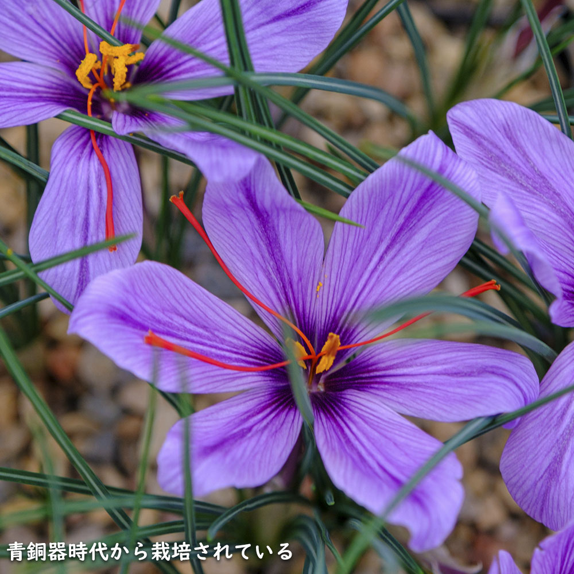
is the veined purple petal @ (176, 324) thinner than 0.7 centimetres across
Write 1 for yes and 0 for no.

0

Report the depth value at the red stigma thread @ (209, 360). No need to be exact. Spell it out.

Fifteen centimetres

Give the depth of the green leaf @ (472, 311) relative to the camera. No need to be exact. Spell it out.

Fourteen centimetres

